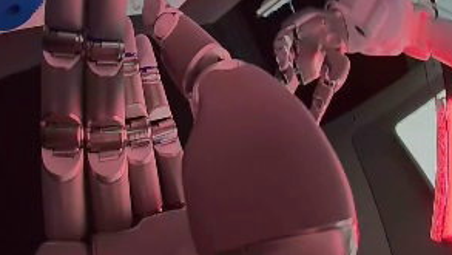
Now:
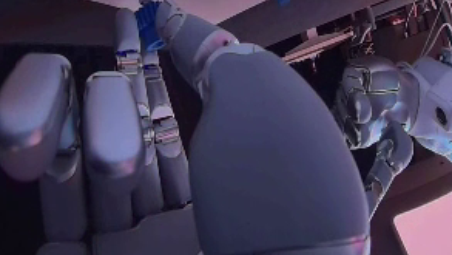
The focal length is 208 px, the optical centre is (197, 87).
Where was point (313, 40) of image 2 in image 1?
out of view
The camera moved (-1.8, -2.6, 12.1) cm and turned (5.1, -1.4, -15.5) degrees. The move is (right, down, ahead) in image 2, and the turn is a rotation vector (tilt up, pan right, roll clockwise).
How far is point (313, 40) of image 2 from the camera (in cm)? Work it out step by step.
Match in image 1: out of view, so can't triangulate
Depth: about 139.1 cm
